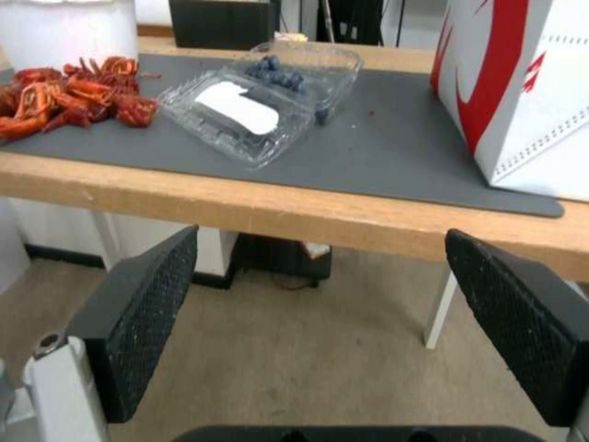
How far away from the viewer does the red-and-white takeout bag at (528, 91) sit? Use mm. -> It's 231 mm away.
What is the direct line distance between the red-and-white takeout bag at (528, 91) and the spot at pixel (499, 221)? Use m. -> Just about 0.079 m.
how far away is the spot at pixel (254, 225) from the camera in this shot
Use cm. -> I'd estimate 25.5 cm.
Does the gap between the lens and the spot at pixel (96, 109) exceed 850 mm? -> no
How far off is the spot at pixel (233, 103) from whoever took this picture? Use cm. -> It's 35.0 cm away.
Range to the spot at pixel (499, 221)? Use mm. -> 237 mm or so.
